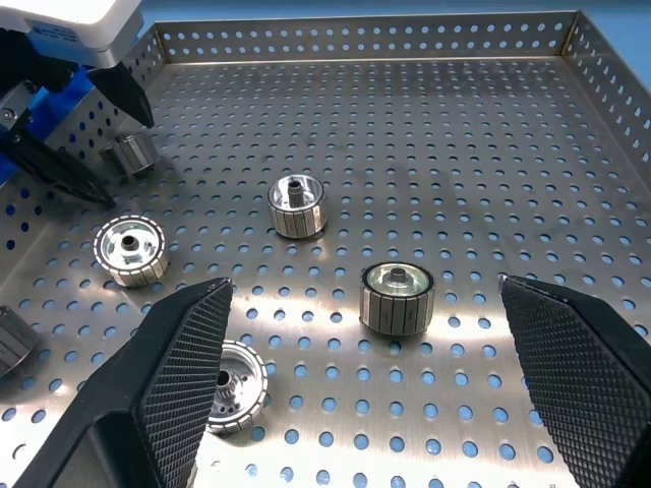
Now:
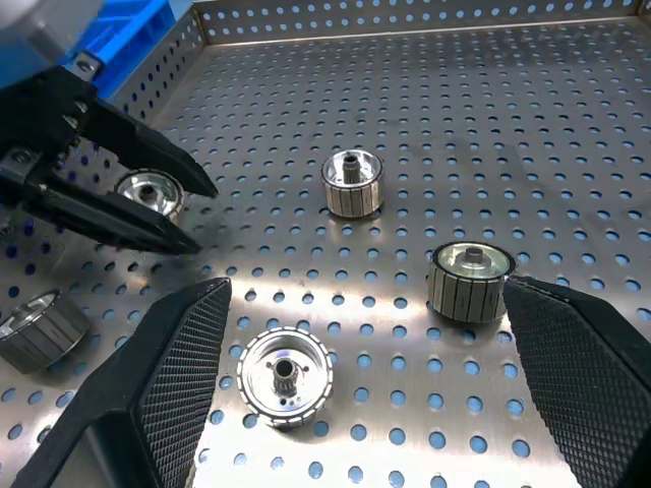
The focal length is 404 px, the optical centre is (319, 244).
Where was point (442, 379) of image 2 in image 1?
[369, 387]
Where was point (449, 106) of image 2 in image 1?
[392, 133]
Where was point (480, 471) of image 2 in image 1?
[397, 467]
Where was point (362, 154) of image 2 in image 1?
[305, 178]
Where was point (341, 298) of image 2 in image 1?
[282, 313]
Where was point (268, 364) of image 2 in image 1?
hidden
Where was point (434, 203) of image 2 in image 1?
[373, 224]
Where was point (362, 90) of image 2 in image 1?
[314, 115]
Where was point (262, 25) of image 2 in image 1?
[222, 47]
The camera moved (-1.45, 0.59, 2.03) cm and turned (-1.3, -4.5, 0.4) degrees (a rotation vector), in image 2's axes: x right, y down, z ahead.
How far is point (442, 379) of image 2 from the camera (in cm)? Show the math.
In image 1: (369, 387)
Lens distortion: small
Without the rotation = (369, 387) rotated by (1.3, 4.5, -0.4) degrees = (402, 378)
Parallax in x = 402 - 442 = -40 px
Pixels from centre = 402 - 319 = 83 px
Depth = (focal length * move right - pixels from centre * move ahead) / parallax = (404 * (-1.45) - 83 * 2.03) / (-40) = (-585.8 - 168.49) / (-40) = -754.29 / (-40) = 18.9 cm
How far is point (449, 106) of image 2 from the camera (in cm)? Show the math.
In image 1: (392, 133)
Lens distortion: small
Without the rotation = (392, 133) rotated by (1.3, 4.5, -0.4) degrees = (425, 120)
Parallax in x = 425 - 449 = -24 px
Pixels from centre = 425 - 319 = 106 px
Depth = (focal length * move right - pixels from centre * move ahead) / parallax = (404 * (-1.45) - 106 * 2.03) / (-24) = (-585.8 - 215.18) / (-24) = -800.98 / (-24) = 33.4 cm
